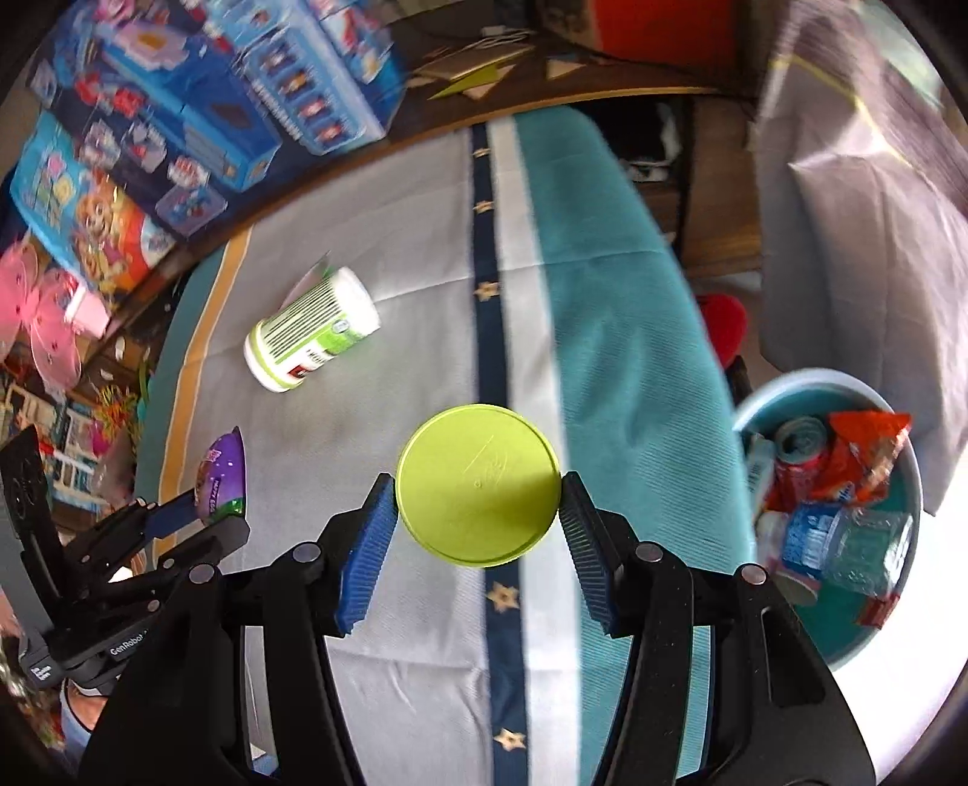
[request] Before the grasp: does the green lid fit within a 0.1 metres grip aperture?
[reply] yep
